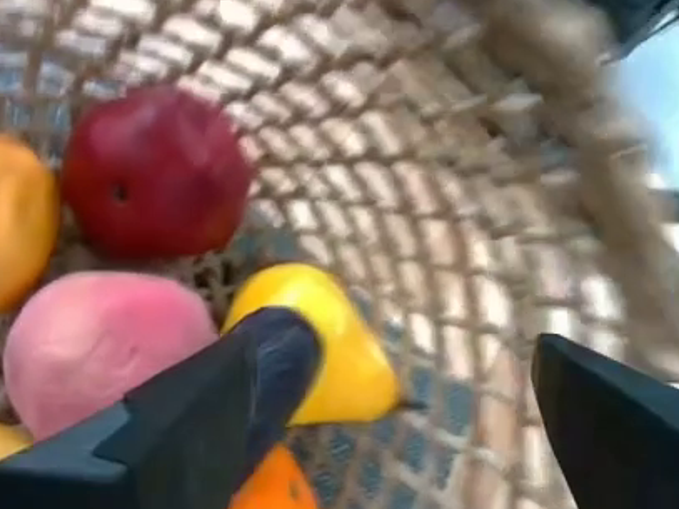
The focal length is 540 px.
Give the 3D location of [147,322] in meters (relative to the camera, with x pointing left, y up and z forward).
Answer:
(0.065, -0.023, 0.185)

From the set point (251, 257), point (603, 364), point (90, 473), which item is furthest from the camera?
point (251, 257)

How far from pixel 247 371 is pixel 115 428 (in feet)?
0.11

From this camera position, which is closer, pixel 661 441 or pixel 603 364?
pixel 661 441

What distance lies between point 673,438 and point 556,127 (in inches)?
3.75

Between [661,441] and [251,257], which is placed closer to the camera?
[661,441]

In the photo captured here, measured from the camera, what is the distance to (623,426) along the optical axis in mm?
75

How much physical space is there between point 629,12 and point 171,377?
15.56 inches

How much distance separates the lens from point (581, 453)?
0.282ft

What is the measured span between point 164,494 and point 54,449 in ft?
0.04

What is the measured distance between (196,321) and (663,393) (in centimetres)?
15.9

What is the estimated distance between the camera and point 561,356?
3.62 inches

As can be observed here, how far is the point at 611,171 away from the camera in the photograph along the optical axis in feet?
0.45

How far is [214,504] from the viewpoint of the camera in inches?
3.24

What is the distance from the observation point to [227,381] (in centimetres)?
8.6

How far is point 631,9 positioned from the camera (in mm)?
354

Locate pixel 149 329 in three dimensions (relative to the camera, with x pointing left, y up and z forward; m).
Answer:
(0.064, -0.026, 0.185)

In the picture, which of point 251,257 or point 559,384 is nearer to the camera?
point 559,384

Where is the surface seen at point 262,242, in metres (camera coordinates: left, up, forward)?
(0.041, 0.006, 0.292)

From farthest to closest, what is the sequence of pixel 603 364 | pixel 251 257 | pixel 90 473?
pixel 251 257, pixel 603 364, pixel 90 473

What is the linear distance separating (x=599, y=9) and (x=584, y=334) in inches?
11.16

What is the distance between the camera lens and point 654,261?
14.3 centimetres

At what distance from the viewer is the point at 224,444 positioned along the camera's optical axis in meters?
0.09
